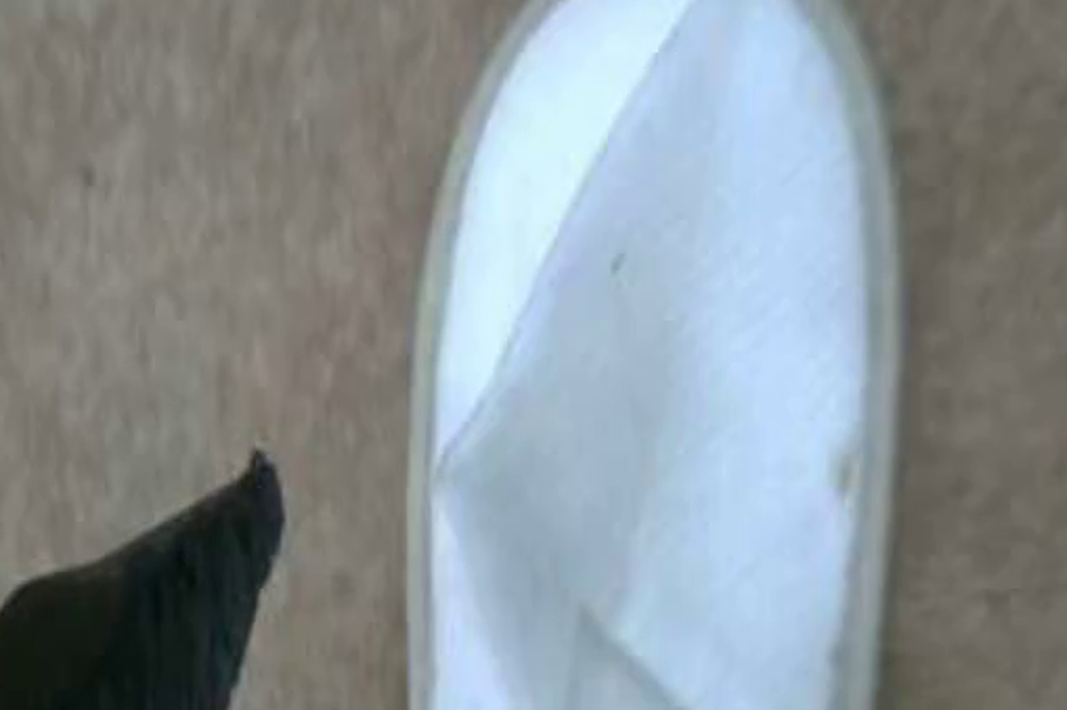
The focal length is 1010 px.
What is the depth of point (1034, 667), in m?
0.199
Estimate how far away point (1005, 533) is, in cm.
20.6
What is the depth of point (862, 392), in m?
0.202
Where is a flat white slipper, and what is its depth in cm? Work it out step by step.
Location: (650, 589)
Edges: (407, 529), (887, 550)
Size in pixels = sqrt((887 - 407)**2 + (550 - 529)**2) = 480 px
Real size ~ 9.6 cm
Distance = focal length * real size / size in pixels = 1010 * 9.6 / 480 = 20.2 cm
